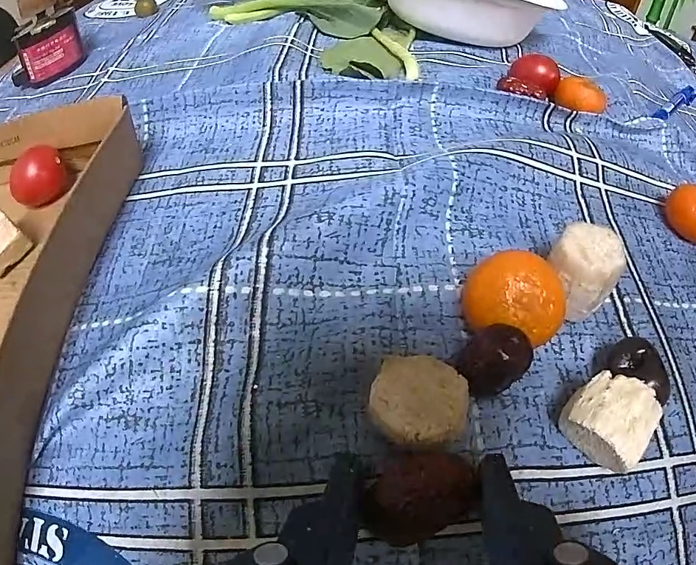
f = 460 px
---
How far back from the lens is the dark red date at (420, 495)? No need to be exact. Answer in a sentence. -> In this image, the depth of the dark red date at (420, 495) is roughly 101mm.
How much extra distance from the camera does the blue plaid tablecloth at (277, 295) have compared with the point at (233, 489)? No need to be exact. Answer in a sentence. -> The camera's distance to the blue plaid tablecloth at (277, 295) is greater than its distance to the point at (233, 489) by 37mm.
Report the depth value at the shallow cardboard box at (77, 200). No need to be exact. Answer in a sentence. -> Judging by eye, the shallow cardboard box at (77, 200) is 151mm from the camera.
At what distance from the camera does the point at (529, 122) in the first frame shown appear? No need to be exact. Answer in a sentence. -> The point at (529, 122) in the first frame shown has a depth from the camera of 235mm.
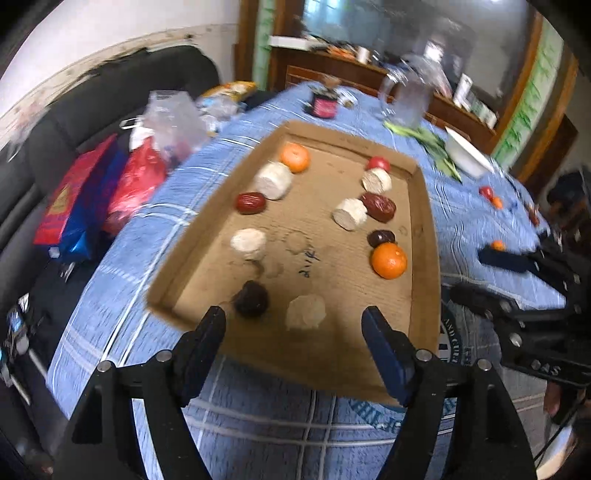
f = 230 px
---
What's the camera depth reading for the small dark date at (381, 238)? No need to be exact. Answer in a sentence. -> The small dark date at (381, 238) has a depth from the camera of 205mm.
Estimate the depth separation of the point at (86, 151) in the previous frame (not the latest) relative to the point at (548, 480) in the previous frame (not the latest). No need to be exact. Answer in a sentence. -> The point at (86, 151) in the previous frame (not the latest) sits deeper in the scene than the point at (548, 480) in the previous frame (not the latest), by 81mm.
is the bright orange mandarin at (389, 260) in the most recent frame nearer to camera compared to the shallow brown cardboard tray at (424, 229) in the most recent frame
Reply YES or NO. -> YES
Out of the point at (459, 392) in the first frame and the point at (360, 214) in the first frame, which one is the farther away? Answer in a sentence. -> Of the two, the point at (459, 392) in the first frame and the point at (360, 214) in the first frame, the farther is the point at (360, 214) in the first frame.
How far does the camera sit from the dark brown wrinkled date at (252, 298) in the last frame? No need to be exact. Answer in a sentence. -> The estimated depth of the dark brown wrinkled date at (252, 298) in the last frame from the camera is 154mm.
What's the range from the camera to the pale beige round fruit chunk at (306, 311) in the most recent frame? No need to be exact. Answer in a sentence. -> Seen from the camera, the pale beige round fruit chunk at (306, 311) in the most recent frame lies at a depth of 141mm.
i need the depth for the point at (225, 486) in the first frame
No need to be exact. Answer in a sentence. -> Relative to the camera, the point at (225, 486) in the first frame sits at a depth of 120mm.
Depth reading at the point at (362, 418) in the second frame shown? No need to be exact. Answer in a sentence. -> The photo places the point at (362, 418) in the second frame shown at a depth of 129mm.
